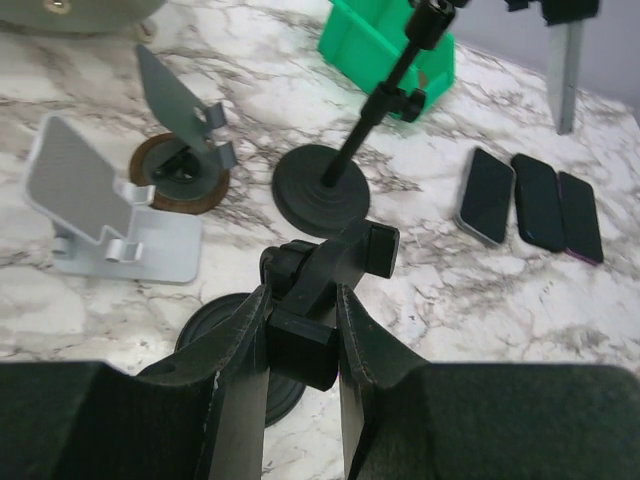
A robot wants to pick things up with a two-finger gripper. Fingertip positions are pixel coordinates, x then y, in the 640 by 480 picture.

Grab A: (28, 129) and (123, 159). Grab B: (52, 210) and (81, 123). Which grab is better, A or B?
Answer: A

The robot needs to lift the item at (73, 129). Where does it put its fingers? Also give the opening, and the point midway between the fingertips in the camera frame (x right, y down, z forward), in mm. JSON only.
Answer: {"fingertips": [[2, 160], [126, 167]], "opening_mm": 70, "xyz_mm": [-168, -53, 255]}

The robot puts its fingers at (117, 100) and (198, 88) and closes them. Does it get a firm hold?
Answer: Yes

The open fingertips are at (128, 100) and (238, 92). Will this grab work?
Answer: Yes

